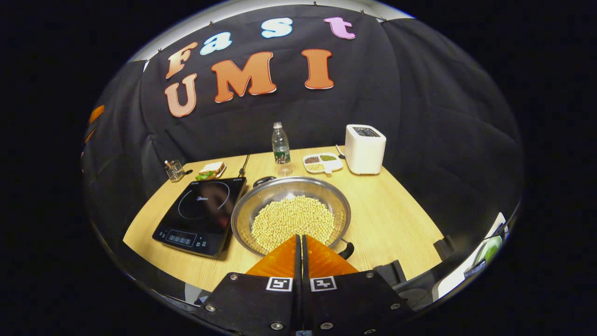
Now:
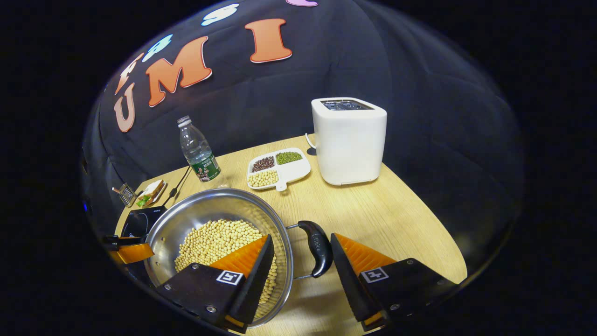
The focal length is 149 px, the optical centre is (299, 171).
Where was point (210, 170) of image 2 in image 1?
[287, 157]
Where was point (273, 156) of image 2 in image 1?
[318, 156]
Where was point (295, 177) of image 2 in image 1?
[335, 168]
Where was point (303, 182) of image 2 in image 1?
[339, 171]
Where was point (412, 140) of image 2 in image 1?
[409, 156]
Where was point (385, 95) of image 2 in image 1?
[393, 122]
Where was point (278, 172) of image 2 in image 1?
[324, 165]
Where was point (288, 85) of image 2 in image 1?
[328, 109]
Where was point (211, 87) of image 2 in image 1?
[272, 100]
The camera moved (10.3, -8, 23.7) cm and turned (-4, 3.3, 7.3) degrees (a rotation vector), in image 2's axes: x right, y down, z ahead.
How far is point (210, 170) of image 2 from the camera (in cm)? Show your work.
Same point in image 1: (287, 157)
Lens distortion: too large to triangulate
Estimated depth: about 27.4 cm
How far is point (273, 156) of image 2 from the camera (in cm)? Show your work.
Same point in image 1: (318, 156)
Lens distortion: small
With the camera's turn undone = (318, 156) rotated by (4, -3.3, -7.3) degrees = (307, 144)
Disparity in x = 307 - 273 = 34 px
Pixels from centre = 307 - 299 = 8 px
Depth = (focal length * move right - pixels from centre * move ahead) / disparity = (149 * 10.3 - 8 * 23.7) / 34 = (1534.7 - 189.6) / 34 = 1345.1 / 34 = 39.6 cm
